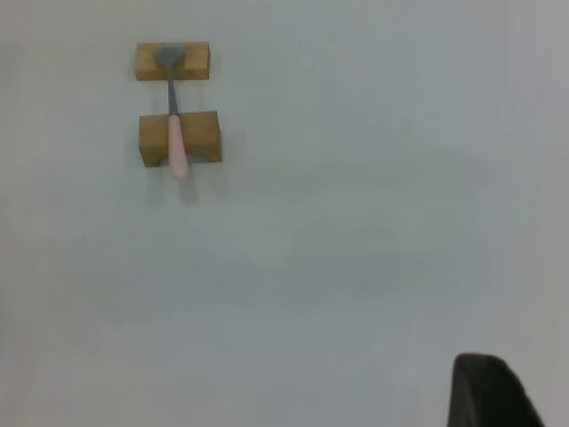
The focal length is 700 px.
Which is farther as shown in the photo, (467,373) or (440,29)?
(440,29)

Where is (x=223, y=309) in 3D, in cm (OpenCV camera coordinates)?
(-4.3, 6.8, 50.0)

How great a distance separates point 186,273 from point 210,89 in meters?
0.174

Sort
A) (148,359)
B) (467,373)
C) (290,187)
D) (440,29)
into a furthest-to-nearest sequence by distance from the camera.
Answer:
(440,29) → (290,187) → (148,359) → (467,373)

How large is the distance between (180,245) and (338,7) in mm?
281

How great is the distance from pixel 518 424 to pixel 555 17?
629mm

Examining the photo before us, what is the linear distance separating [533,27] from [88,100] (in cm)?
39.9

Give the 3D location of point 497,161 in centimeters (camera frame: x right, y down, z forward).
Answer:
(16.9, -4.1, 57.0)

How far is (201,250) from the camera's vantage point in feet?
1.720

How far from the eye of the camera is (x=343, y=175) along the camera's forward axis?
560mm

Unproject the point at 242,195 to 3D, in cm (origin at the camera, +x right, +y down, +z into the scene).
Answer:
(-3.3, -1.4, 54.9)

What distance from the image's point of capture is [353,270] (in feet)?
1.699

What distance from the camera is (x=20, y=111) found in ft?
1.923

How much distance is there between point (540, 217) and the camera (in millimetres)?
544

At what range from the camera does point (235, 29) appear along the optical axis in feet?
2.095

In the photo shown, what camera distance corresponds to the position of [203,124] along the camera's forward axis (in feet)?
1.778

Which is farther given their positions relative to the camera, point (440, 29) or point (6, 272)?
point (440, 29)

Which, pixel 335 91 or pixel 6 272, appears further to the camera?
pixel 335 91

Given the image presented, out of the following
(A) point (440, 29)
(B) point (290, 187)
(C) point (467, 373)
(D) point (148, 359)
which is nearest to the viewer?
(C) point (467, 373)

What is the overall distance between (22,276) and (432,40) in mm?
399

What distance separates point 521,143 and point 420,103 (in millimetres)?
87

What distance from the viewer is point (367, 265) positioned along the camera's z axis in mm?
520

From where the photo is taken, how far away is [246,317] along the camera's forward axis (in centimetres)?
49.8
